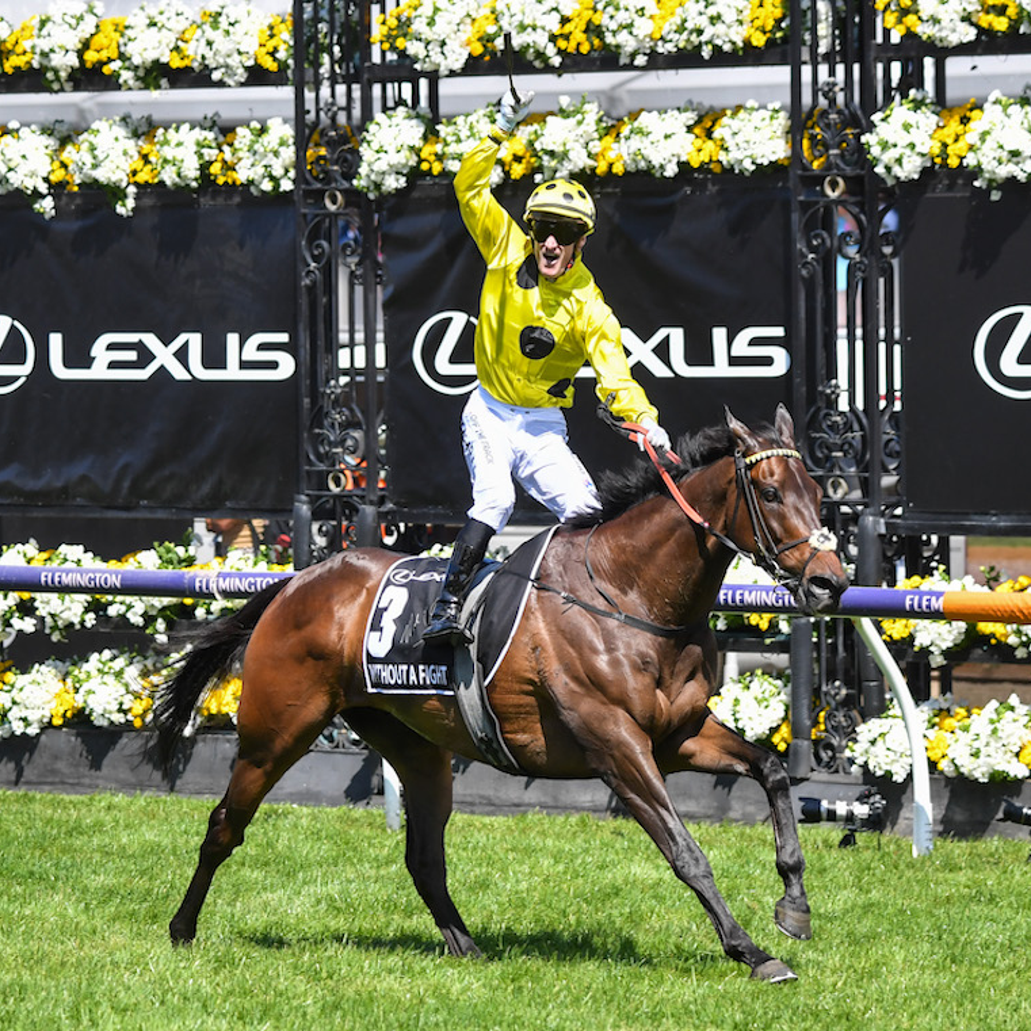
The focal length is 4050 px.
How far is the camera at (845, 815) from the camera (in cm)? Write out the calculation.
Edge pixels: (800, 820), (884, 807)
Actual span ≈ 34.6 cm
Apparent span = √((884 - 800)² + (820 - 807)²) = 85 px
Distance = focal length × actual span / apparent span = 4050 × 34.6 / 85 = 1648.6 cm
